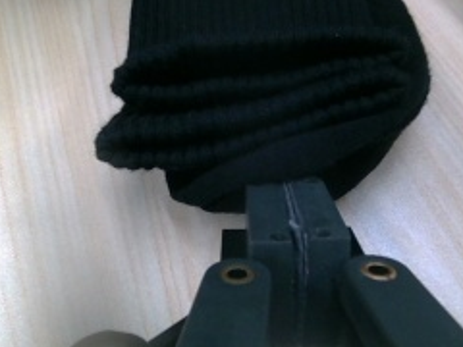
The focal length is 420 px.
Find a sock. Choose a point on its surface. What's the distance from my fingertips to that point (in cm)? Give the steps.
Where the fingertips would meet: at (277, 205), depth ≈ 11.2 cm
Sock: at (261, 45), depth ≈ 9.8 cm
Forward = object depth − fingertip depth = 9.8 − 11.2 = -1.4 cm
Right of the fingertips ≈ -0.5 cm
Down from the fingertips ≈ -3.8 cm
Total distance = √(forward² + right² + down²) = √((-1.4)² + (-0.5)² + (-3.8)²) = 4.1 cm
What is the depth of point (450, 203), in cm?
11.7
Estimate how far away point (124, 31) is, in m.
0.15
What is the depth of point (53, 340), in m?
0.11
